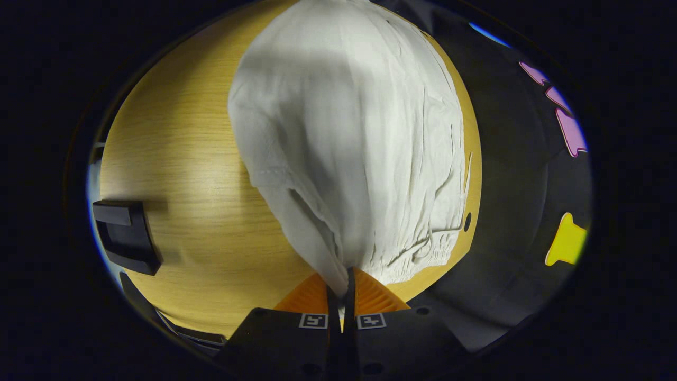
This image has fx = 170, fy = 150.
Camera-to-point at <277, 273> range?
roughly 0.113 meters
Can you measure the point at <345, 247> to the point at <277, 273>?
roughly 0.062 meters
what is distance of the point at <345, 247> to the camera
roughly 0.138 meters
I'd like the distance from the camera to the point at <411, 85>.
roughly 0.173 meters
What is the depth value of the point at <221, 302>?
roughly 0.086 meters
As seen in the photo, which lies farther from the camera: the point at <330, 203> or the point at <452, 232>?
the point at <452, 232>
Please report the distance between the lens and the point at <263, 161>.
roughly 0.097 meters
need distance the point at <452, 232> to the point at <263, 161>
roughly 0.296 meters
